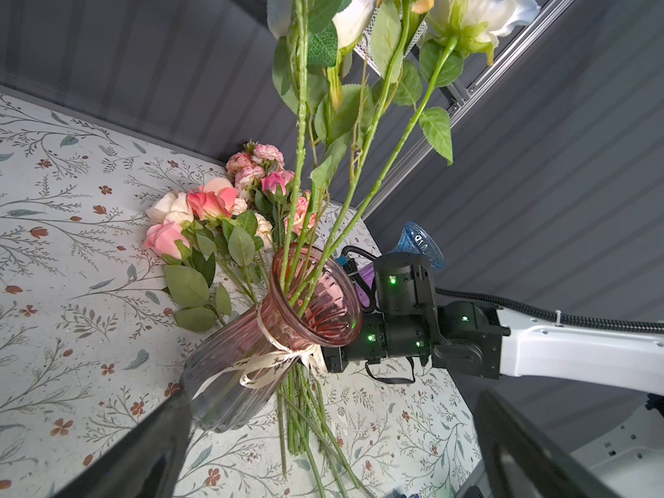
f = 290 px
[request] If a tool sits on the right side of the vase located at (228, 402) in the camera's view and pushes it sideways, will the vase located at (228, 402) move away from the gripper?
[reply] yes
[request] If the camera were rotated 180 degrees about its viewing axis, would the cream ribbon located at (274, 361) appear to the right of the gripper?
[reply] yes
